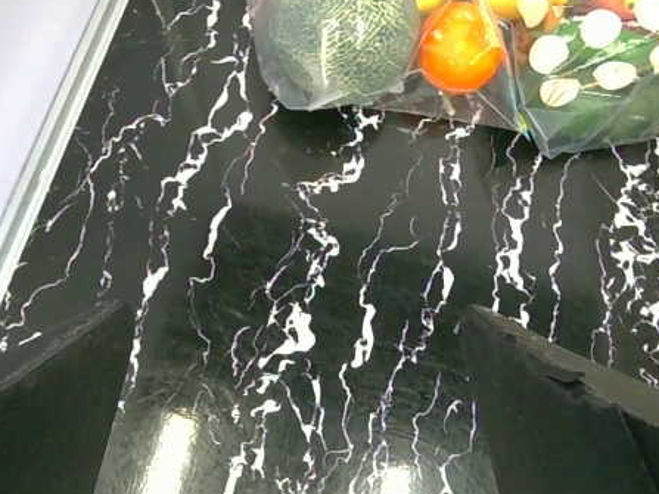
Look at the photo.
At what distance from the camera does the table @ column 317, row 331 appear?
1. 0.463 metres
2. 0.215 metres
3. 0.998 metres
1. 0.463 metres
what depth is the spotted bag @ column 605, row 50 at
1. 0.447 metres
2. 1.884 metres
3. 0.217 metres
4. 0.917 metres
1. 0.447 metres
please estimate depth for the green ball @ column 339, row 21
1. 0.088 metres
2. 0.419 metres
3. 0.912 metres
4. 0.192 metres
2. 0.419 metres
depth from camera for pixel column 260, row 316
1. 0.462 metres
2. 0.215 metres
1. 0.462 metres
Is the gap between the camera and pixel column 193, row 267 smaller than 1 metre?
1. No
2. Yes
2. Yes
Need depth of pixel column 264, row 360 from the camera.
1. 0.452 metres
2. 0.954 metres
1. 0.452 metres
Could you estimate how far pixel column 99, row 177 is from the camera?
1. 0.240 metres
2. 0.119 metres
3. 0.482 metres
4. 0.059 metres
3. 0.482 metres
